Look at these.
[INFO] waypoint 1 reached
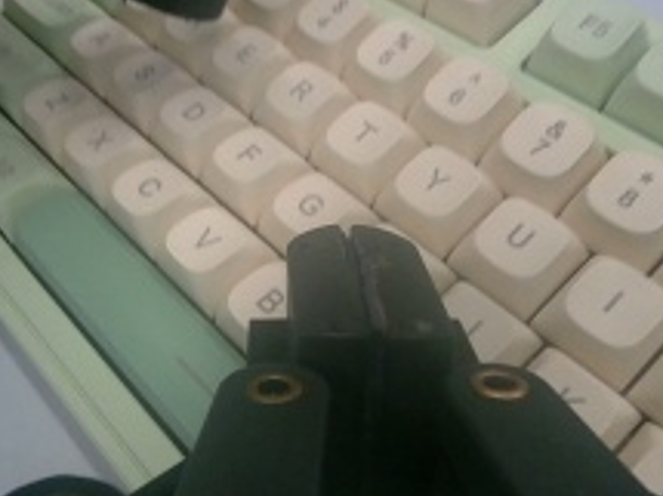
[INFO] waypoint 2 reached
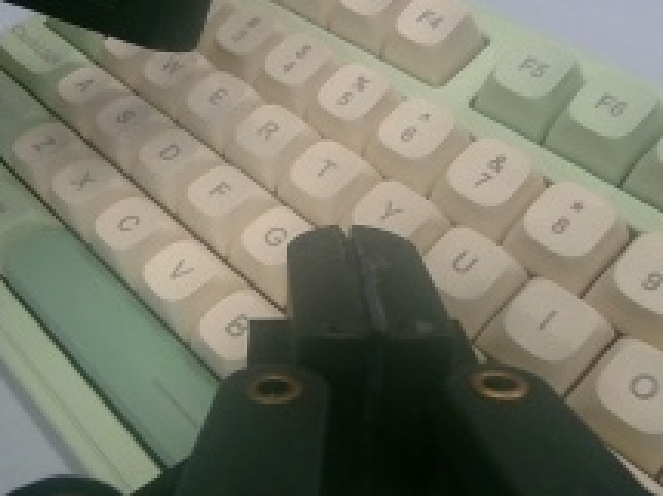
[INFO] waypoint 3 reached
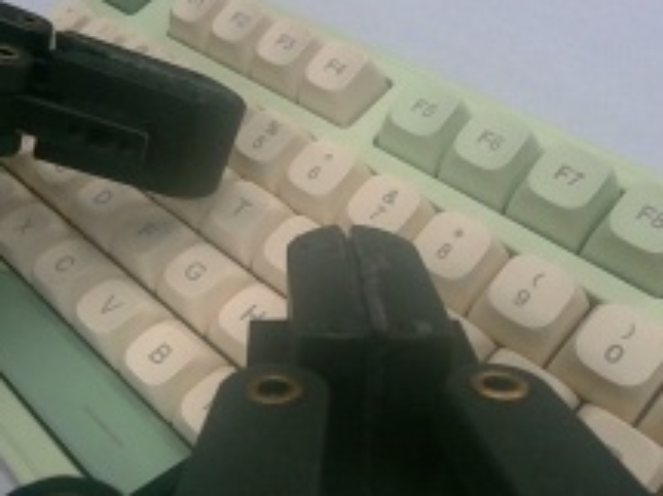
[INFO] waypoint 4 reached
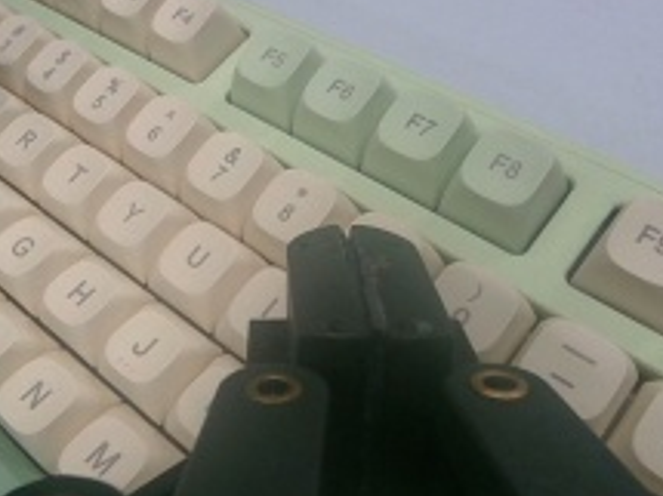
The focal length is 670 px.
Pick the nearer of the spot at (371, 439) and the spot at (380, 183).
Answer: It's the spot at (371, 439).
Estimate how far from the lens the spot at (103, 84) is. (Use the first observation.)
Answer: The depth is 6.2 inches.
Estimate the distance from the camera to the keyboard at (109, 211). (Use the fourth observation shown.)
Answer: 5.4 inches or so.
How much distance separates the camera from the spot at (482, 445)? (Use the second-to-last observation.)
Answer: Looks like 2.5 inches.
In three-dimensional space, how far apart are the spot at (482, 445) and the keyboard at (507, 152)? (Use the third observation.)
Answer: Around 3.9 inches, point to point.
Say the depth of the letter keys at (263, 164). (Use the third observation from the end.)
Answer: The camera is 6.0 inches from the letter keys at (263, 164).
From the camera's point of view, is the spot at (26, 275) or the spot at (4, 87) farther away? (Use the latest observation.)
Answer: The spot at (4, 87), by depth.
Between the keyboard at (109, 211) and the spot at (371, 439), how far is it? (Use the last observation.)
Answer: The distance is about 3.3 inches.
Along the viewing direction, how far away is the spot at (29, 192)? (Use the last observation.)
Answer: It's roughly 5.9 inches from the lens.
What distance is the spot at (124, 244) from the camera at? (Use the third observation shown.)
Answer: Its depth is about 6.3 inches.
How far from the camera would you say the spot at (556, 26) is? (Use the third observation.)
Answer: About 9.4 inches.
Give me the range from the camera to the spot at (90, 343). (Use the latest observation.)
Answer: Somewhere near 4.8 inches.
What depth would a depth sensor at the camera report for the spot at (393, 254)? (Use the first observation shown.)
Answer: Its depth is about 3.6 inches.
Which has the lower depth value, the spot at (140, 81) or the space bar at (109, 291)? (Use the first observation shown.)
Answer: Looks like the space bar at (109, 291).
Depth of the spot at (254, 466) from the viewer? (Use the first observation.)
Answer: It's about 2.3 inches away.
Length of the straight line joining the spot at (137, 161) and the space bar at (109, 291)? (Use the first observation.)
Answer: That's roughly 1.2 inches.
